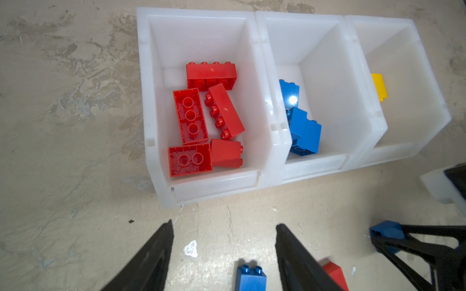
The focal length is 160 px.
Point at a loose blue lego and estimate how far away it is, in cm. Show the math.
Position in the image: (250, 278)
Opposite edges: (236, 277), (266, 277)
Apparent span = 266 - 236 = 30 px
True span ≈ 3.5 cm
Distance from the camera = focal length * true span / apparent span = 160 * 3.5 / 30 = 18.7 cm
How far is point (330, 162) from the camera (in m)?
0.202
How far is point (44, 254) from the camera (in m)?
0.167
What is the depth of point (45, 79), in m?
0.201
